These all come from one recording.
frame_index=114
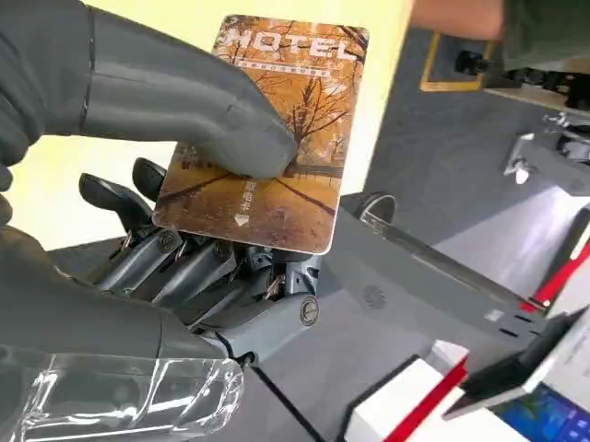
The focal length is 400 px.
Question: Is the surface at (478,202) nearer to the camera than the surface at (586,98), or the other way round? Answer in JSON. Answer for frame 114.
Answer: {"result": "surface at (586,98)"}

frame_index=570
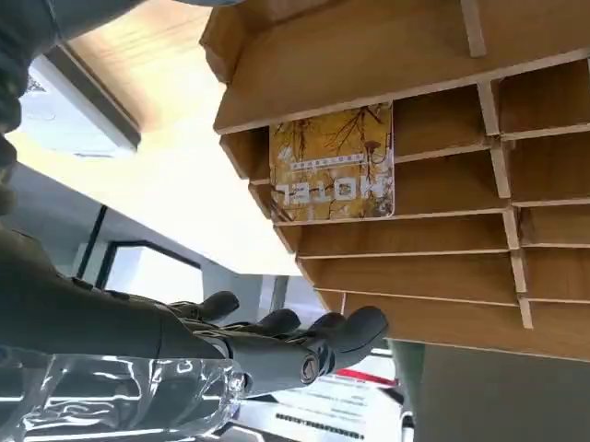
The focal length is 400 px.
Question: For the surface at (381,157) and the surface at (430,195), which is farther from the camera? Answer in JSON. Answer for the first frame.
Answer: {"result": "surface at (430,195)"}

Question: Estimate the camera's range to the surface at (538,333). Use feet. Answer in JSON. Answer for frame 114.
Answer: {"result_ft": 3.7}

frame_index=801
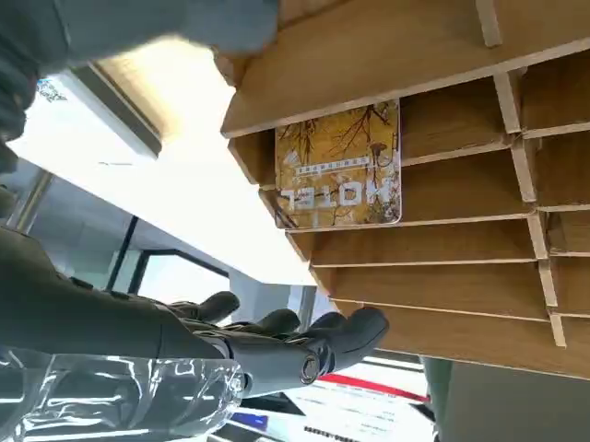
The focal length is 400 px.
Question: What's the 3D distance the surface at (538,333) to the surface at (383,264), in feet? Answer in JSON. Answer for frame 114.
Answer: {"result_ft": 1.7}

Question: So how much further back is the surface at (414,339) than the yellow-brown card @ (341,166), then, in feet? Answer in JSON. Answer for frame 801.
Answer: {"result_ft": 0.2}

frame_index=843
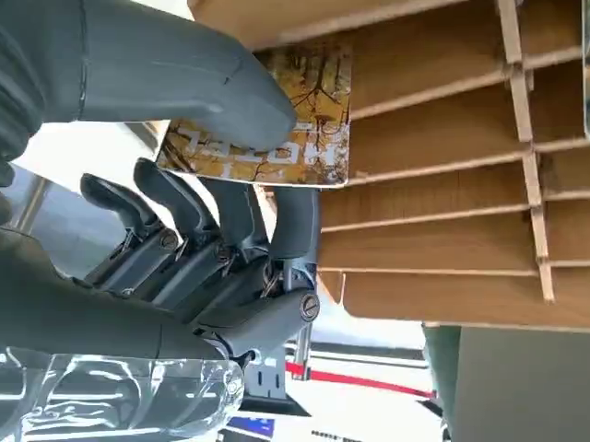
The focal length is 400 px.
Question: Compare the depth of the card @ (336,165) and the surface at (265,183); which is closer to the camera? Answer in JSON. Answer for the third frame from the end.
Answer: {"result": "card @ (336,165)"}

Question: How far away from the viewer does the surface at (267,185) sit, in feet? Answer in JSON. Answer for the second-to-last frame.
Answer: {"result_ft": 0.6}

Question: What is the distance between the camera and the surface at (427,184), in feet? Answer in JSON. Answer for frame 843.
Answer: {"result_ft": 0.6}

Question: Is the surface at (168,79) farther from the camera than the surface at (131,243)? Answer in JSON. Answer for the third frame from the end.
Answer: {"result": false}

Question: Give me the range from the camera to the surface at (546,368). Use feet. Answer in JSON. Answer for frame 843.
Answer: {"result_ft": 0.8}

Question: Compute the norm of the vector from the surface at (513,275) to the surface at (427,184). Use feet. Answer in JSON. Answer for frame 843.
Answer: {"result_ft": 0.2}

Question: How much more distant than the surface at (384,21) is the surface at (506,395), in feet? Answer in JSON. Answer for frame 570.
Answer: {"result_ft": 0.5}

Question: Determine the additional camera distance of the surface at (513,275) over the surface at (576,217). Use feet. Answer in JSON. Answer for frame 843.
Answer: {"result_ft": 0.1}

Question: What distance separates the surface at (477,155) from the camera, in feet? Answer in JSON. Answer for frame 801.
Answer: {"result_ft": 0.5}

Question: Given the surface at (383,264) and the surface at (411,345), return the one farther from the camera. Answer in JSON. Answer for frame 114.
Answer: {"result": "surface at (411,345)"}

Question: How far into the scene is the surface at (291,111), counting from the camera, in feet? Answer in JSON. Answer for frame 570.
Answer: {"result_ft": 0.5}

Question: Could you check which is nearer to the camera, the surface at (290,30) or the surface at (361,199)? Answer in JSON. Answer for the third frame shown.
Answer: {"result": "surface at (361,199)"}

